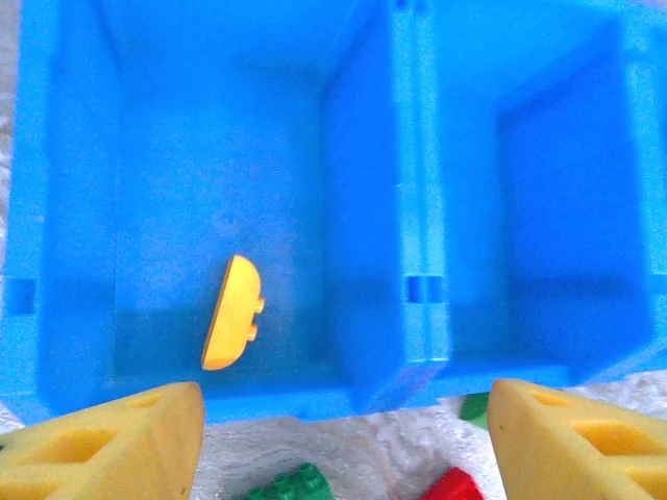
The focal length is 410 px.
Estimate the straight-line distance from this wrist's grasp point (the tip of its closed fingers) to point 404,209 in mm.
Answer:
106

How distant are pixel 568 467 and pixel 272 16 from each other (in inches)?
9.76

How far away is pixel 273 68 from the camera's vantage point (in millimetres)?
278

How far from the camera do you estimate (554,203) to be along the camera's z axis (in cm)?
29.3

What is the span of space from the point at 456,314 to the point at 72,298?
24.5 centimetres

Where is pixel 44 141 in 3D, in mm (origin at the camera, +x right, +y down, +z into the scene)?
(-100, -37, 138)

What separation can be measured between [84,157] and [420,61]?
15.9 cm

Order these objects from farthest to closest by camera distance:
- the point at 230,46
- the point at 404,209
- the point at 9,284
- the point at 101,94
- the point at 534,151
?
the point at 534,151 → the point at 230,46 → the point at 101,94 → the point at 404,209 → the point at 9,284

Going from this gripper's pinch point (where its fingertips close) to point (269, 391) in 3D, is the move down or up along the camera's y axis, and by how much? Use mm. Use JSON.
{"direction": "down", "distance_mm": 39}

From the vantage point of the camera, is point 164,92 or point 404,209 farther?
point 164,92

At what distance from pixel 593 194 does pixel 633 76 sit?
72mm

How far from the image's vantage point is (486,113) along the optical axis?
0.337 m

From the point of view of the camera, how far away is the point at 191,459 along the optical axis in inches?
3.43

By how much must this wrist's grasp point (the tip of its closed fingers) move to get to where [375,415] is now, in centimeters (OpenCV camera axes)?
(2.4, 7.9, 18.8)

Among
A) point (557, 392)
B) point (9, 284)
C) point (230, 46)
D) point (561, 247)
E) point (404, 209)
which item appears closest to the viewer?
point (557, 392)

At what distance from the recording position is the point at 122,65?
0.236m

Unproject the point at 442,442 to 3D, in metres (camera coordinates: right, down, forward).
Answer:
(0.075, 0.139, 0.295)

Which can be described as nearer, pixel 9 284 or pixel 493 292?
pixel 9 284

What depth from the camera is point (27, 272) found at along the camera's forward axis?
0.433 ft

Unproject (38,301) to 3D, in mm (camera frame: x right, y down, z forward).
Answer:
(-99, 17, 133)

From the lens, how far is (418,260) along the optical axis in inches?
7.04

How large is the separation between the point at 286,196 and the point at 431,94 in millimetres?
120

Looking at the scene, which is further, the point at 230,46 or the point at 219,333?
the point at 230,46

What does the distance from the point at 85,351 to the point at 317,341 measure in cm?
13.4

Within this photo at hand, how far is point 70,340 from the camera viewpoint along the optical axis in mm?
162

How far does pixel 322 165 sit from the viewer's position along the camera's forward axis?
0.934 ft

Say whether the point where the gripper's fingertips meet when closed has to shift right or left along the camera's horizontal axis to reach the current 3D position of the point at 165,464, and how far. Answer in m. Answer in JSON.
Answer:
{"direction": "left", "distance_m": 0.033}
